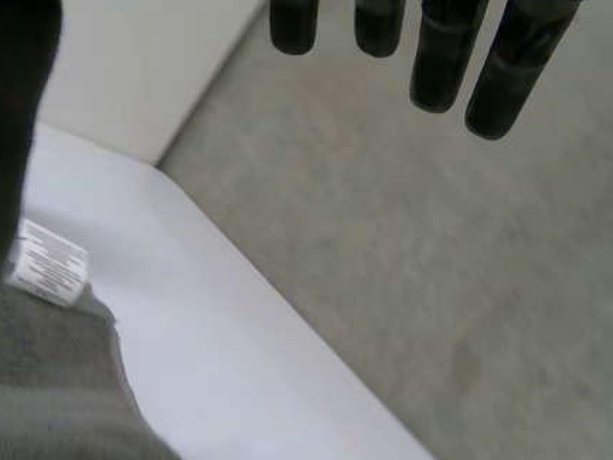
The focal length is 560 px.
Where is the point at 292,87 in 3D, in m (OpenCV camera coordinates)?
(-0.023, -0.216, 0.858)

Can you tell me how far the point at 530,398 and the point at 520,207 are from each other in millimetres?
211

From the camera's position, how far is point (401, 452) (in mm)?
590

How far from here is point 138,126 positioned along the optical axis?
0.888 meters

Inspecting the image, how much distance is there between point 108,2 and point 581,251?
2.151 ft

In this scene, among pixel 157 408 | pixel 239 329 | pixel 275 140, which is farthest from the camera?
pixel 275 140

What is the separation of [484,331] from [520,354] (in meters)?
0.044

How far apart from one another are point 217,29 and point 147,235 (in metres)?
0.400

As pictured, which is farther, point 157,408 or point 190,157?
point 190,157

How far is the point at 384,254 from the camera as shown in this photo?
2.375 ft

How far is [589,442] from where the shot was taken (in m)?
0.568

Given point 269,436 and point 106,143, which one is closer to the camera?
point 269,436

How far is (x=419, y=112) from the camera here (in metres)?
0.740

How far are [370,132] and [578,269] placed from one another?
0.314 m

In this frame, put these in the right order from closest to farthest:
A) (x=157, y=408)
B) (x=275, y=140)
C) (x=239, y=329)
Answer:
1. (x=157, y=408)
2. (x=239, y=329)
3. (x=275, y=140)

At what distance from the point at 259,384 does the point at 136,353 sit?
0.136 meters

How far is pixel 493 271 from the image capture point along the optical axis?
2.138 feet

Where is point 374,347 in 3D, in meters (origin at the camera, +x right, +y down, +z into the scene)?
(0.085, 0.149, 0.705)

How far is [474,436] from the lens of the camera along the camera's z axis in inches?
24.54

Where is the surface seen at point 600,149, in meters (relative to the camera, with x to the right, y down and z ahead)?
(0.315, -0.086, 0.621)

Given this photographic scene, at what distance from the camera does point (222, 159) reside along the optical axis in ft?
2.957

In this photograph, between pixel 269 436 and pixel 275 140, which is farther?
pixel 275 140

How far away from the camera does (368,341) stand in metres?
0.711
